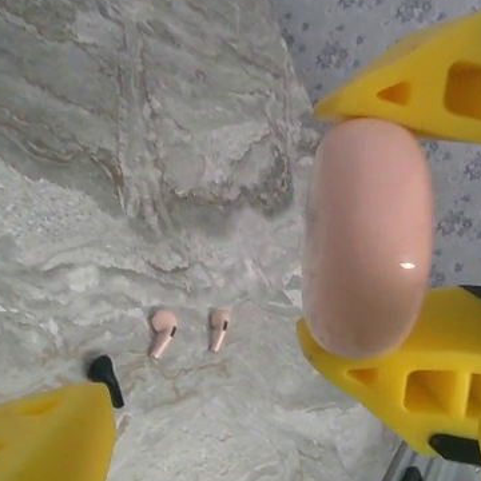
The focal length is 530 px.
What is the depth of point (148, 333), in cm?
34.9
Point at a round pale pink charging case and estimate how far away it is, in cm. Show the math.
Position in the image: (369, 235)
Edges: (361, 357), (375, 121)
Size in pixels = sqrt((375 - 361)^2 + (357 - 121)^2) = 236 px
True size ≈ 4.6 cm
Distance = focal length * true size / size in pixels = 530 * 4.6 / 236 = 10.3 cm
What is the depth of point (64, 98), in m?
0.358
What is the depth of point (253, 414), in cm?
40.3
